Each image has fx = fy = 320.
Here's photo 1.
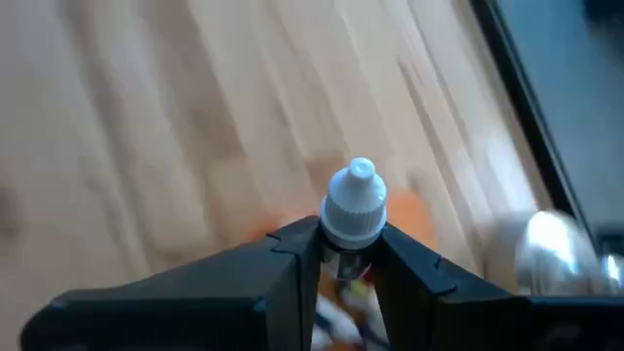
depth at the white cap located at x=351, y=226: 87 millimetres
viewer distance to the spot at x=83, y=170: 207 millimetres
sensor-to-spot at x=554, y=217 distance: 332 millimetres
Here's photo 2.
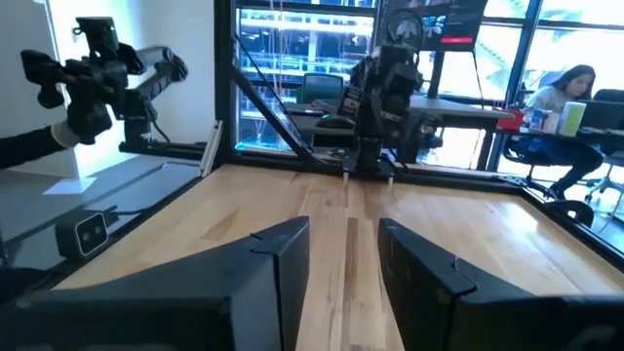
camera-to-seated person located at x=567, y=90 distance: 2245 millimetres
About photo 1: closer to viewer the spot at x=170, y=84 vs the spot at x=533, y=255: the spot at x=170, y=84
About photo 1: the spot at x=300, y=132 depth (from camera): 272 millimetres
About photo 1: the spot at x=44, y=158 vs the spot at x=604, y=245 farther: the spot at x=604, y=245
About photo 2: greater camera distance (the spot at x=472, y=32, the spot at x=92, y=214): the spot at x=472, y=32
